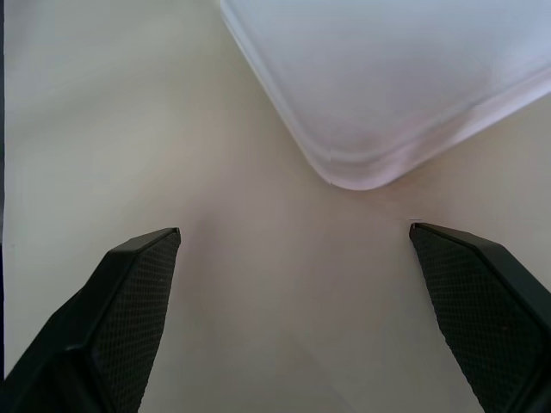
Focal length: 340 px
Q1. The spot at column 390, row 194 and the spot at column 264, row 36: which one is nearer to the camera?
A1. It looks like the spot at column 390, row 194 is nearer.

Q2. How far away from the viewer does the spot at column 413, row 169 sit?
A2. I'd estimate 10.4 cm.

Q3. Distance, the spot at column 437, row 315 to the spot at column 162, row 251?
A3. Somewhere around 7.2 cm.

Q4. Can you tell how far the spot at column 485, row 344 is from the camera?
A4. It's 6.7 cm away.

